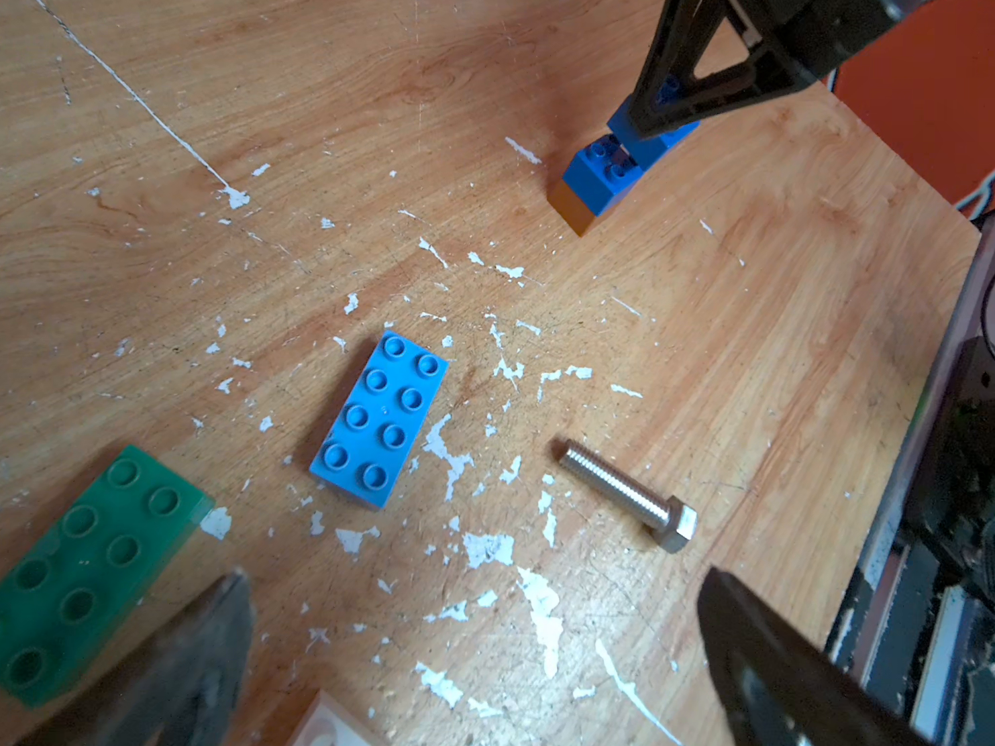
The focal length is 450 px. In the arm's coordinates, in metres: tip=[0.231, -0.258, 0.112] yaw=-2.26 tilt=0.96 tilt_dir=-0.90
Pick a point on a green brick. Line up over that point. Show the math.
Green brick: at (43, 621)
Going straight down, the gripper lands at: (400, 587)
Offset right in the image ≈ -0.107 m
Offset up in the image ≈ -0.008 m
Image right, in the arm's axes = (cos(yaw), sin(yaw)) = (cos(-2.26), sin(-2.26)) = (-0.636, -0.772)
Image up, in the arm's axes = (-sin(yaw), cos(yaw)) = (0.772, -0.636)
Move = offset right × image right + offset up × image up = -0.107 × (-0.636, -0.772) + (-0.008) × (0.772, -0.636) = (0.062, 0.088) m
New position = tip + move = (0.231, -0.258) + (0.062, 0.088) = (0.293, -0.170) m
Length of the move = √(0.062² + 0.088²) = 0.108 m
Already lined up (within 0.02 m)? 0.108 ≥ 0.02, so no
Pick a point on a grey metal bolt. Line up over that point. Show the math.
Grey metal bolt: at (670, 517)
Going straight down, the gripper lands at: (400, 587)
Offset right in the image ≈ 0.119 m
Offset up in the image ≈ 0.025 m
Image right, in the arm's axes = (cos(yaw), sin(yaw)) = (cos(-2.26), sin(-2.26)) = (-0.636, -0.772)
Image up, in the arm's axes = (-sin(yaw), cos(yaw)) = (0.772, -0.636)
Move = offset right × image right + offset up × image up = 0.119 × (-0.636, -0.772) + 0.025 × (0.772, -0.636) = (-0.056, -0.108) m
New position = tip + move = (0.231, -0.258) + (-0.056, -0.108) = (0.175, -0.366) m
Length of the move = √((-0.056)² + (-0.108)²) = 0.122 m
Already lined up (within 0.02 m)? 0.122 ≥ 0.02, so no
